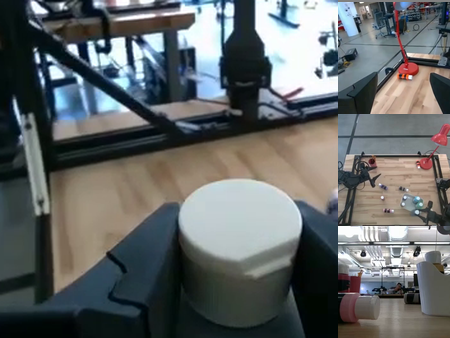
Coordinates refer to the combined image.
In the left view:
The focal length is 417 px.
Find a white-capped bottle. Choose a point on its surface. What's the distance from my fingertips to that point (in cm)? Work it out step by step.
Where the fingertips would meet: pixel (243, 223), depth: about 10.9 cm
White-capped bottle: pixel (239, 249), depth: about 8.4 cm
Ahead = object depth - fingertip depth = 8.4 - 10.9 = -2.5 cm
Right of the fingertips: about -0.3 cm
Down from the fingertips: about 0.1 cm
Total distance = sqrt(ahead^2 + right^2 + down^2) = sqrt((-2.5)^2 + (-0.3)^2 + 0.1^2) = 2.5 cm
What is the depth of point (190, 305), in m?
0.10
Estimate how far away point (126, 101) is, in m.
0.66
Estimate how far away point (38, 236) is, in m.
0.54
